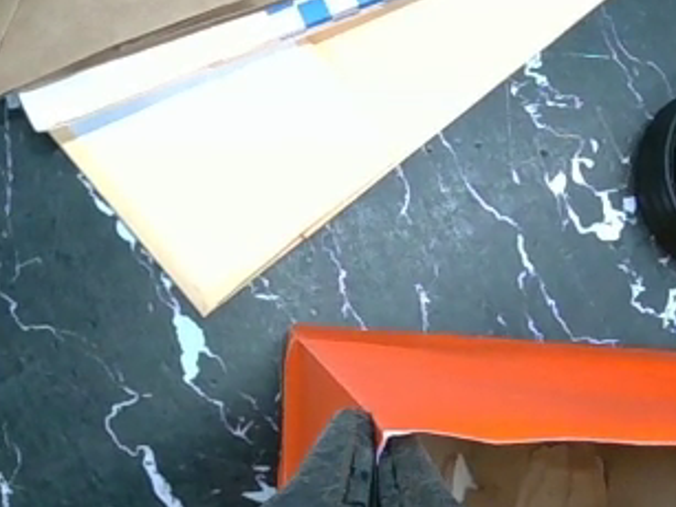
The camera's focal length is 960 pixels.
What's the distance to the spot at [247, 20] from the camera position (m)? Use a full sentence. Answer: From the viewpoint of this photo, the spot at [247, 20] is 0.385 m away.
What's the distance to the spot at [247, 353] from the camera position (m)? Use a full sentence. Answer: From the viewpoint of this photo, the spot at [247, 353] is 0.403 m away.
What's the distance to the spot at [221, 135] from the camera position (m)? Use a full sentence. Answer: From the viewpoint of this photo, the spot at [221, 135] is 0.404 m away.
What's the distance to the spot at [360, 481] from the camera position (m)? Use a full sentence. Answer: From the viewpoint of this photo, the spot at [360, 481] is 0.109 m away.
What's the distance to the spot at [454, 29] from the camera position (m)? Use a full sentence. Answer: From the viewpoint of this photo, the spot at [454, 29] is 0.419 m away.
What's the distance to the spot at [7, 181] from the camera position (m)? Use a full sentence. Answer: From the viewpoint of this photo, the spot at [7, 181] is 0.402 m away.
